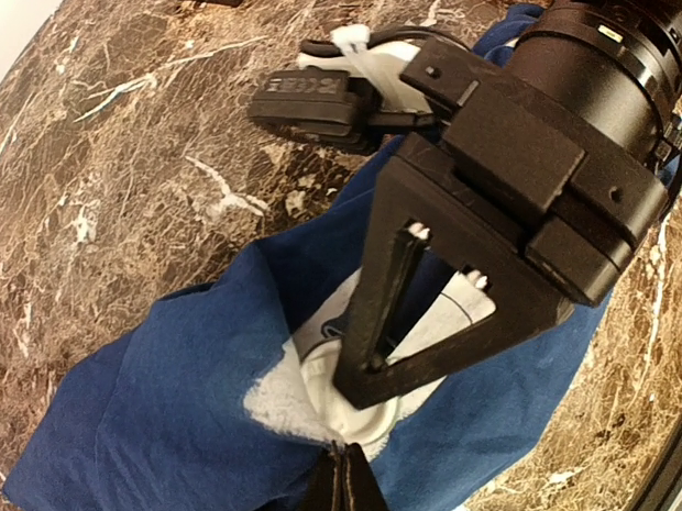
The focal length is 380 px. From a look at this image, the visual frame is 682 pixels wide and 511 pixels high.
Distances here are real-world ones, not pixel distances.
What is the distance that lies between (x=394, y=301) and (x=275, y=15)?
0.788 feet

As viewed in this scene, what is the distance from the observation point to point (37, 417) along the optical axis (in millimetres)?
214

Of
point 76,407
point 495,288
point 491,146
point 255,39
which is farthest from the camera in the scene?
point 255,39

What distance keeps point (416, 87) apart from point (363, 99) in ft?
0.17

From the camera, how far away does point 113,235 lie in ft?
0.75

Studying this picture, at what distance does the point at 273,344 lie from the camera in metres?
0.15

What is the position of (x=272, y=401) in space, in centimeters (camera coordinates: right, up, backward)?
(-2.5, -5.4, -13.1)

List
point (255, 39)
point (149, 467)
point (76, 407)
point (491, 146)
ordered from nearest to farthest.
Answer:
point (491, 146)
point (149, 467)
point (76, 407)
point (255, 39)

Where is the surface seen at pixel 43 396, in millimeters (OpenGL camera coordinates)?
(-232, -110, -216)

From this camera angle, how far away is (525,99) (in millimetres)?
64

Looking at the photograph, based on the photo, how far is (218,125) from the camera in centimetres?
23.3

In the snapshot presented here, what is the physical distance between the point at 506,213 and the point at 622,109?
0.04 m

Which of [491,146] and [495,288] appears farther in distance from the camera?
[495,288]

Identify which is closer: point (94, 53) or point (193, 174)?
point (193, 174)

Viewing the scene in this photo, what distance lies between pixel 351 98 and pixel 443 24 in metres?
0.18

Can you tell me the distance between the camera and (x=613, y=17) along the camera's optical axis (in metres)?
0.07

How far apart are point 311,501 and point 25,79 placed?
1.399 feet

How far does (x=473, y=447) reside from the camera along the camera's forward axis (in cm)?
17.5

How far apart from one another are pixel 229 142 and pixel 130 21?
0.580 ft

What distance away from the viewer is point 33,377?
21.8 centimetres

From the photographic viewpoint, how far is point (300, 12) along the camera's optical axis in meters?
0.24

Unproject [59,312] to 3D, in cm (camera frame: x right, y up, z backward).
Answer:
(-20.8, -4.2, -22.3)
